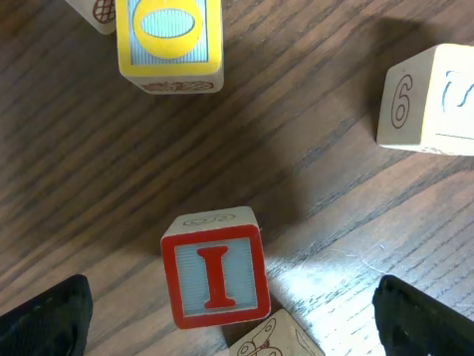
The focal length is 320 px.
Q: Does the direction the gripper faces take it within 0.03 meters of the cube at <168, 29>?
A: No
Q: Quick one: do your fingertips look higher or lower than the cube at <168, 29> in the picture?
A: Lower
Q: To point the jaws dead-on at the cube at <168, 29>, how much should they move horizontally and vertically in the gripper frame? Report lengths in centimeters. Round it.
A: left 2, up 7
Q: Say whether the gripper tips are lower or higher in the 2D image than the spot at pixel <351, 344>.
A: Higher
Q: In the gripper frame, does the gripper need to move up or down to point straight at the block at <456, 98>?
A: up
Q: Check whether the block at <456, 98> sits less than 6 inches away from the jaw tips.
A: Yes
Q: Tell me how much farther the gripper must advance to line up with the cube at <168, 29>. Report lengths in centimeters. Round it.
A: 3
